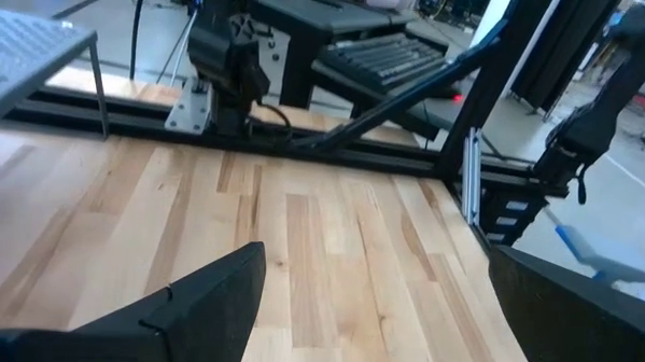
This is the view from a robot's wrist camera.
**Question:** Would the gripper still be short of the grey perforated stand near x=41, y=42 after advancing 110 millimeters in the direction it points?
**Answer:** yes

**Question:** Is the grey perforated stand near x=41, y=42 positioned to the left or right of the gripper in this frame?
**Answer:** Left!

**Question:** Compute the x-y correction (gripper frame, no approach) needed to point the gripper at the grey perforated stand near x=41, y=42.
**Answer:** Left: 299 millimeters / up: 81 millimeters

